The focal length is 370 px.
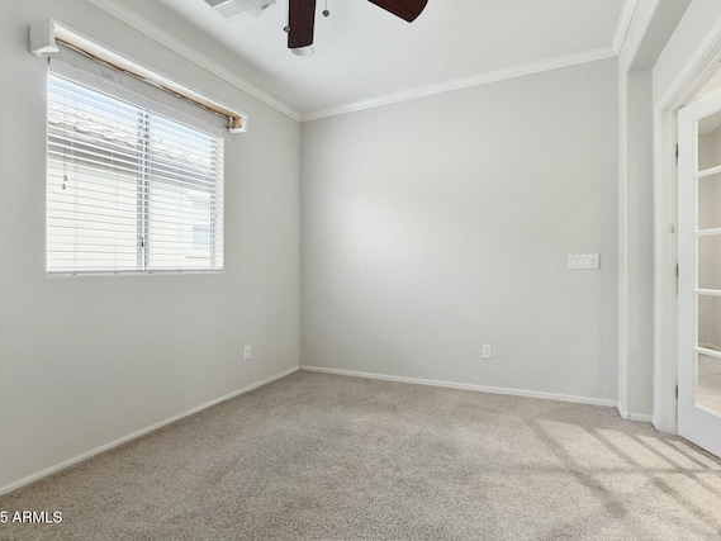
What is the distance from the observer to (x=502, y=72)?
3.14 m

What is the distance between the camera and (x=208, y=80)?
3.00 metres

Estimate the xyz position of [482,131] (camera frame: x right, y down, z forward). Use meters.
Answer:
(1.08, -1.23, 3.26)

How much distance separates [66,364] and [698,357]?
361 cm

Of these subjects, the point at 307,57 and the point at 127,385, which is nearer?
the point at 127,385

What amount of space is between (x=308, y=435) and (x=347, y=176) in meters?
2.50

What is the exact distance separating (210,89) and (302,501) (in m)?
2.96

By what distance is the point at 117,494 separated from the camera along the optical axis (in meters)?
1.85

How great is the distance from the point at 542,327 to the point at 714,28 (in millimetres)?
2112

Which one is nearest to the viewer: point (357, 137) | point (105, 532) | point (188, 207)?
point (105, 532)

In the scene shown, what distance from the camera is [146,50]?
8.28ft

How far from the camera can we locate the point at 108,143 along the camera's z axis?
238 centimetres

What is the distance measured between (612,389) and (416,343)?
1617mm

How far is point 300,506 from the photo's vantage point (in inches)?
67.4

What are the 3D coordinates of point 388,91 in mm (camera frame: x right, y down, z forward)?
(275, -1710, 3569)

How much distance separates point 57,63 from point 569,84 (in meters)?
3.43

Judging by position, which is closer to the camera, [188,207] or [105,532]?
[105,532]

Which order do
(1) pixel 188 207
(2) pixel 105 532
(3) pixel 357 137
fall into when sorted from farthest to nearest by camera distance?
(3) pixel 357 137 → (1) pixel 188 207 → (2) pixel 105 532

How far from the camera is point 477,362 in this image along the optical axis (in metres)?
3.29

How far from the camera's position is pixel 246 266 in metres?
3.40

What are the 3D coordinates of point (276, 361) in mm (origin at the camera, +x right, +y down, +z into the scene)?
(-827, 913, 3784)

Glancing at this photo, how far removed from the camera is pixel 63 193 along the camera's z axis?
7.09 ft

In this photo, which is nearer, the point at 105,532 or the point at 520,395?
the point at 105,532
